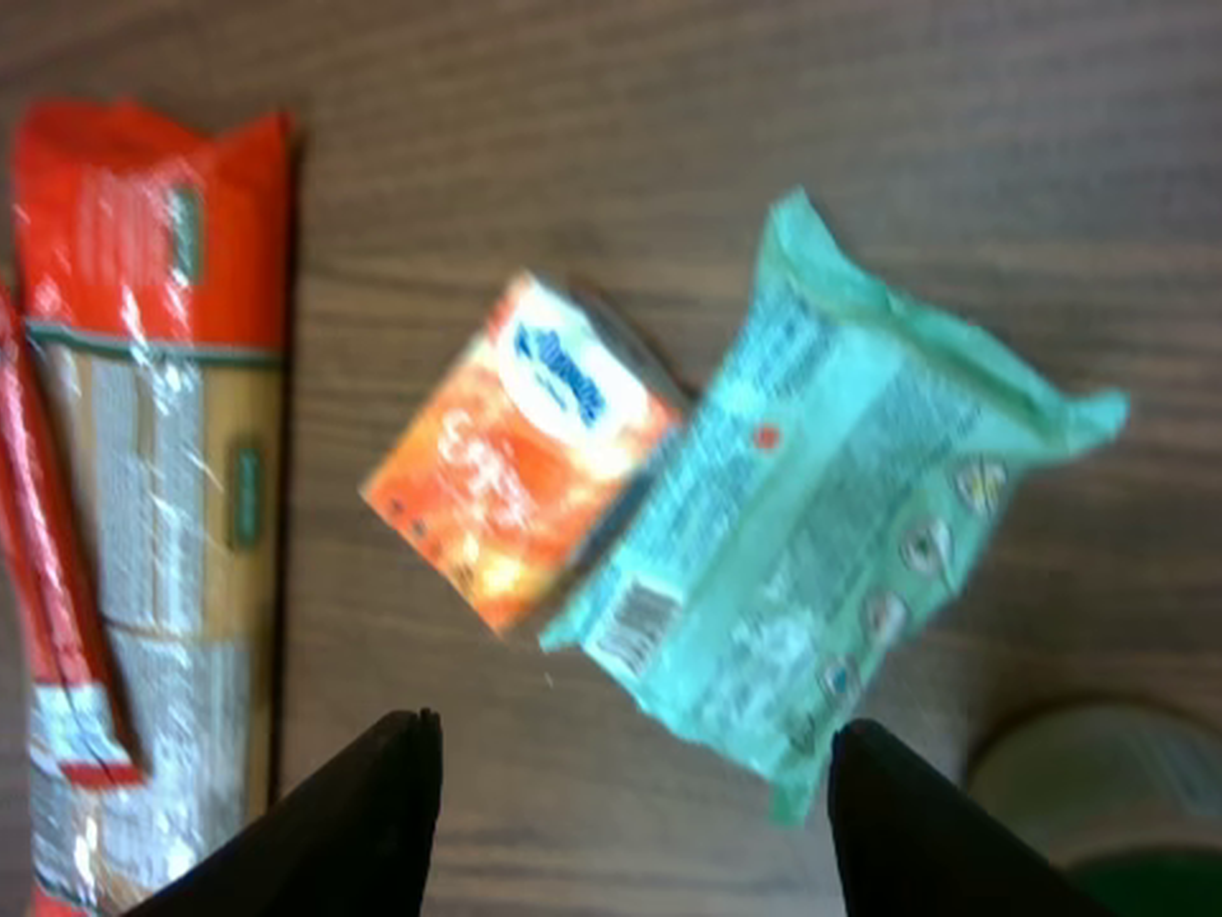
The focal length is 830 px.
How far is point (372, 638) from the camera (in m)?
0.247
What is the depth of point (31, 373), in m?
0.227
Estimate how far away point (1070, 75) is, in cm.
17.3
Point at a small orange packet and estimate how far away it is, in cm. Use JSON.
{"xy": [548, 419], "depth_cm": 19.0}
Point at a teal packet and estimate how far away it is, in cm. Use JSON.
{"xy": [877, 421], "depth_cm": 17.0}
